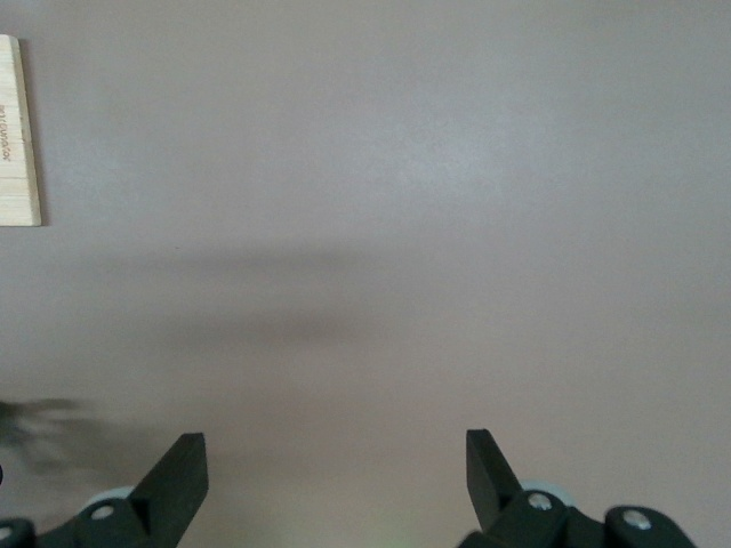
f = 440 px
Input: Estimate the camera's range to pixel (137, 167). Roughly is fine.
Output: 59 cm
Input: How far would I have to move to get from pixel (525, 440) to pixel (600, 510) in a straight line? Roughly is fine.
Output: 17 cm
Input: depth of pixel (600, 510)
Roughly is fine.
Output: 67 cm
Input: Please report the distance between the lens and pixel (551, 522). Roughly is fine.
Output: 10 cm
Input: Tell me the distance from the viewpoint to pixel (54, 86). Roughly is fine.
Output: 57 cm
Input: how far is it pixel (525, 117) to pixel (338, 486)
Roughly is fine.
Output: 59 cm
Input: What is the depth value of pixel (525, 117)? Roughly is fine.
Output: 58 cm
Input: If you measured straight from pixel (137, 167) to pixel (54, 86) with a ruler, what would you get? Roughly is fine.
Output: 15 cm
